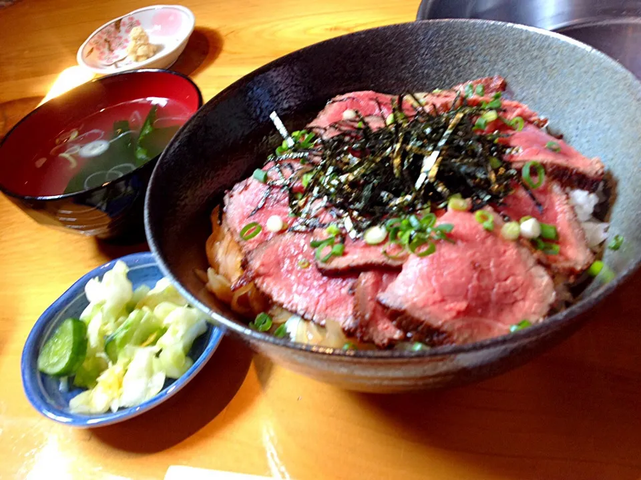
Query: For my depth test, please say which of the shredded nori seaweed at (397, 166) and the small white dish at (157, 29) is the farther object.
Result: small white dish
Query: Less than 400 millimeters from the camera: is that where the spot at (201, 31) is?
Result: nope
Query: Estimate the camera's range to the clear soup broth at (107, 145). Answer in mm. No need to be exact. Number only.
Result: 386
